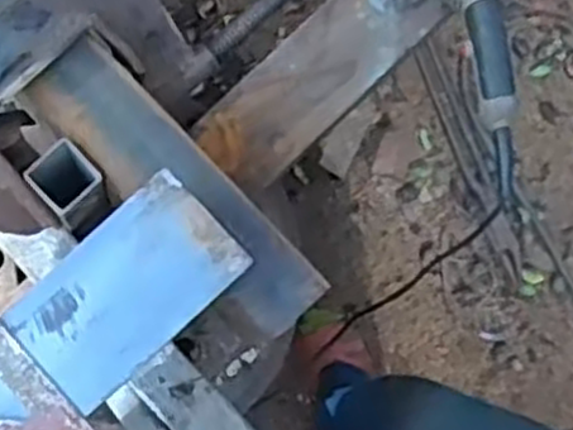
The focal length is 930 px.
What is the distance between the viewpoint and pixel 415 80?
1.500 metres

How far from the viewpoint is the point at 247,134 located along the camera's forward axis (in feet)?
3.164

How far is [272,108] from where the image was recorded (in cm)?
96.9

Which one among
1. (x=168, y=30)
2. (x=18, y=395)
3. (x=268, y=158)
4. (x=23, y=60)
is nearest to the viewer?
(x=18, y=395)

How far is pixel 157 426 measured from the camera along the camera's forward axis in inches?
34.65

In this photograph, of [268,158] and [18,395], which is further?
[268,158]

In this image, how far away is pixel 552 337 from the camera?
146.5cm

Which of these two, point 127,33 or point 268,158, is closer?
point 127,33

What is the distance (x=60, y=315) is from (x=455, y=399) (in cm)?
37.3

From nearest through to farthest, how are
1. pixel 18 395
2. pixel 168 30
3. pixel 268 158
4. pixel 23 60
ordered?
pixel 18 395, pixel 23 60, pixel 168 30, pixel 268 158

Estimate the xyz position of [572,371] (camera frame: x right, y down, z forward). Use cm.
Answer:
(41.2, 22.9, 146.0)

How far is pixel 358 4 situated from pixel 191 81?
23.2 cm

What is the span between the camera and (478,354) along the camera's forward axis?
144.5 centimetres

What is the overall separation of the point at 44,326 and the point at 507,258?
928mm

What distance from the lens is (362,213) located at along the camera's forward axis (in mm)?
1457

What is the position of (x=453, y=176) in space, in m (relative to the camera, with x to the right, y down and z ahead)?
(0.246, -0.059, 1.471)

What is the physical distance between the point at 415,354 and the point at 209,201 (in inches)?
28.21

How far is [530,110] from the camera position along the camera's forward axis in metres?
1.512

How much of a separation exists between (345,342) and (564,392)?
1.114ft

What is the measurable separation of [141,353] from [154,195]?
0.119m

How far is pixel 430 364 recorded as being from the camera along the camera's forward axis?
1442mm

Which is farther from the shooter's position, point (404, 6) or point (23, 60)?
point (404, 6)

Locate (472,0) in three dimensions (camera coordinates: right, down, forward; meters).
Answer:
(0.180, -0.213, 0.962)
